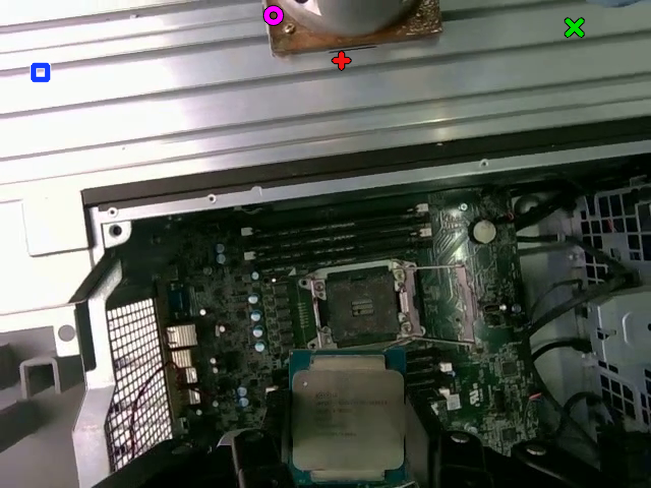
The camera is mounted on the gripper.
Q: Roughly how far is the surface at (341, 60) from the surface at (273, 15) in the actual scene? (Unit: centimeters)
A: About 7.2cm.
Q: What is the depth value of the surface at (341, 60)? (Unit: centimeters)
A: About 37.2cm.
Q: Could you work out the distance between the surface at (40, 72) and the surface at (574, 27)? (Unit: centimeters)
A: About 49.9cm.
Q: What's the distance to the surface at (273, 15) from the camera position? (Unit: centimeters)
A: About 36.1cm.
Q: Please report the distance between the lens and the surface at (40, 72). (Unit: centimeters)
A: About 36.8cm.
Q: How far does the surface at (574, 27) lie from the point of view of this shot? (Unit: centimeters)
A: About 37.5cm.
